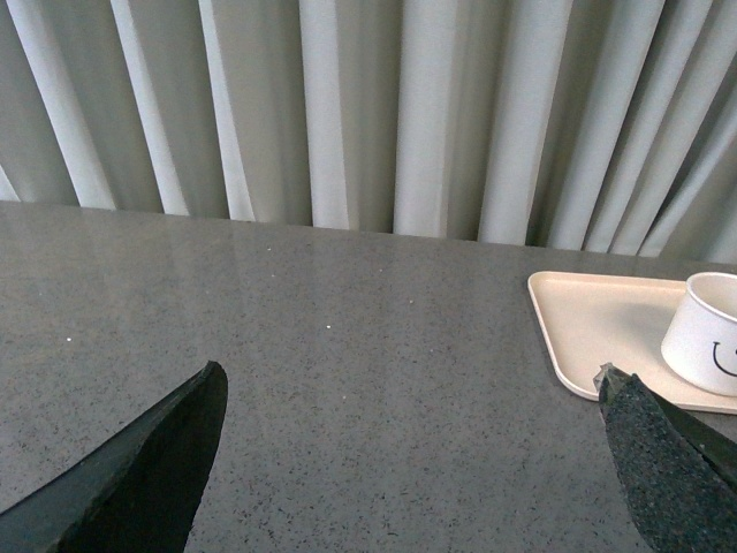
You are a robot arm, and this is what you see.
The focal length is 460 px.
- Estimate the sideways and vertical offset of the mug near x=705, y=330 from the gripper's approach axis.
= 286 mm right, then 164 mm down
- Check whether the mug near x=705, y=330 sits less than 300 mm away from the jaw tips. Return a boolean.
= false
